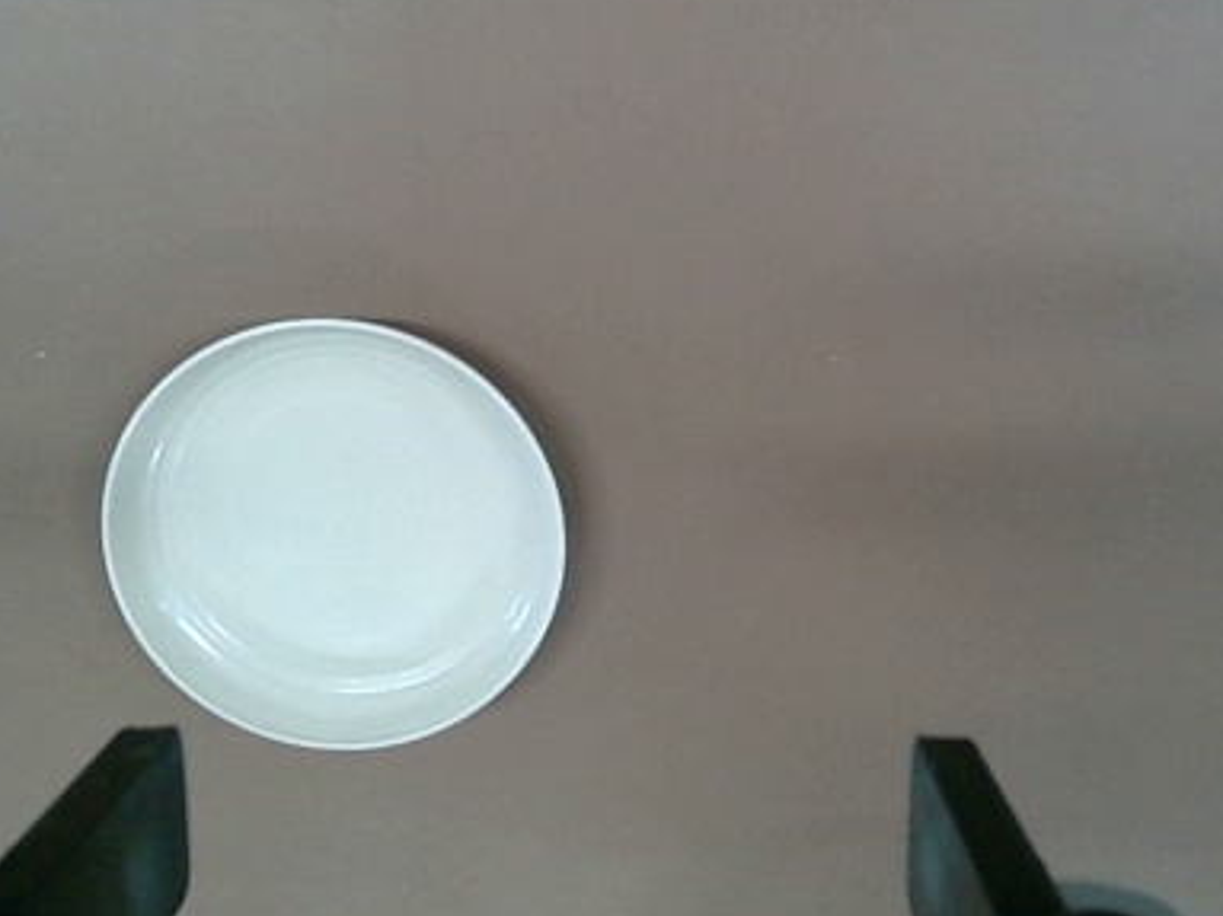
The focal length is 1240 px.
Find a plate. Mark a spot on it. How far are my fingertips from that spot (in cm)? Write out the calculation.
Where the fingertips would meet: at (558, 764), depth ≈ 16.4 cm
Plate: at (330, 509), depth ≈ 55.0 cm
Ahead = object depth - fingertip depth = 55.0 - 16.4 = 38.6 cm
Right of the fingertips ≈ -12.7 cm
Down from the fingertips ≈ 2.7 cm
Total distance = sqrt(ahead^2 + right^2 + down^2) = sqrt(38.6^2 + (-12.7)^2 + 2.7^2) = 40.7 cm
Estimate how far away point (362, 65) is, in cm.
51.1
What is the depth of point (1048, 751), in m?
0.585
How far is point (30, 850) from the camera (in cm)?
12.1
